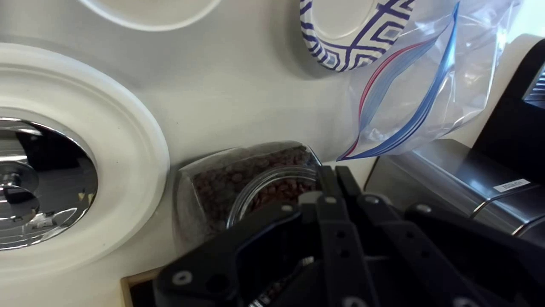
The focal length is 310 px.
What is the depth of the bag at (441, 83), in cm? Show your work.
Physical span ≈ 14.9 cm
Edges: (375, 61), (487, 99)
Span in pixels = √((487 − 375)² + (99 − 61)²) = 118 px
Depth = focal length × physical span ÷ span in pixels = 310 × 14.9 ÷ 118 = 39.1 cm
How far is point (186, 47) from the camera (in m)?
0.28
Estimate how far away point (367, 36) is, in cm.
36.2
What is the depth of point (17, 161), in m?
0.25
